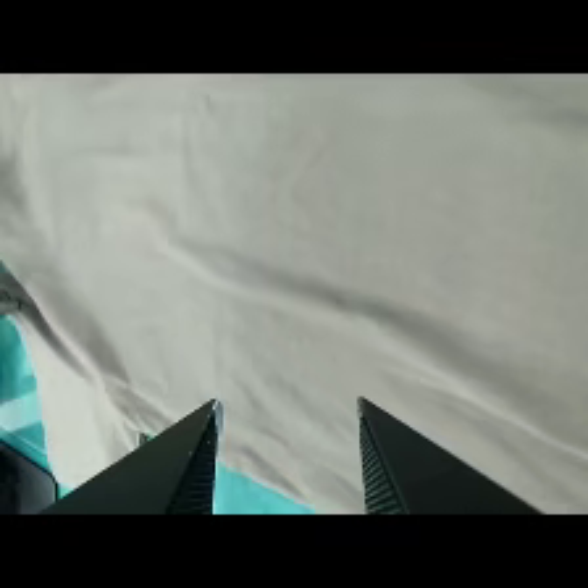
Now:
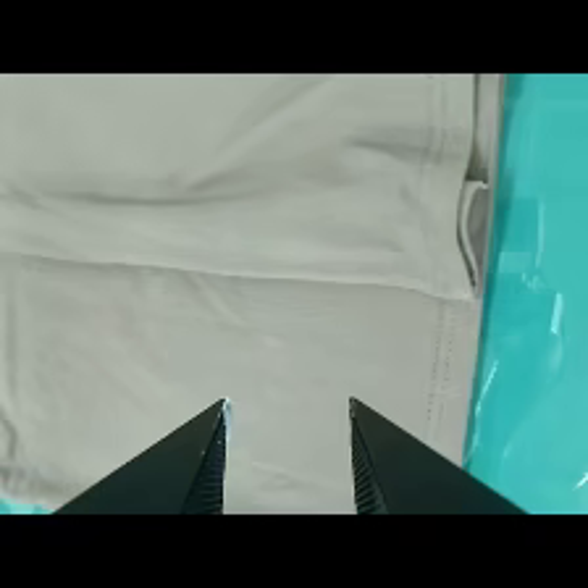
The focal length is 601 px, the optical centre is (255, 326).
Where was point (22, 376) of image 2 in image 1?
[205, 349]
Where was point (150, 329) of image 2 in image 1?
[336, 318]
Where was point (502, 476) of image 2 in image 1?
out of view
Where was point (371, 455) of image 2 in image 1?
on the gripper
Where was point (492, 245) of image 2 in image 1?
out of view
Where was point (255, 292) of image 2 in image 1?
[466, 290]
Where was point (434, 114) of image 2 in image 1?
out of view
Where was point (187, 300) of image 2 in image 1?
[380, 290]
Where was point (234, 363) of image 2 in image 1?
[431, 371]
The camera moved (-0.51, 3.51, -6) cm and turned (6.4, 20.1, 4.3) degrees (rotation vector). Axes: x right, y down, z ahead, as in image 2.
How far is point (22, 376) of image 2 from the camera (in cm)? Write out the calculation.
Match in image 1: (205, 349)
Lens distortion: small
With the camera's turn undone = (205, 349) rotated by (-6.4, -20.1, -4.3) degrees = (-21, 436)
Parallax in y = 436 - 376 = 60 px
Pixels from centre = 436 - 326 = 110 px
Depth = (focal length * move down - pixels from centre * move ahead) / parallax = (601 * 3.51 - 110 * (-6)) / 60 = (2109.51 - (-660)) / 60 = 2769.51 / 60 = 46.2 cm
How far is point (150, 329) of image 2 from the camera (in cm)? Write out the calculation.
Match in image 1: (336, 318)
Lens distortion: small
With the camera's turn undone = (336, 318) rotated by (-6.4, -20.1, -4.3) degrees = (124, 388)
Parallax in y = 388 - 329 = 59 px
Pixels from centre = 388 - 326 = 62 px
Depth = (focal length * move down - pixels from centre * move ahead) / parallax = (601 * 3.51 - 62 * (-6)) / 59 = (2109.51 - (-372)) / 59 = 2481.51 / 59 = 42.1 cm
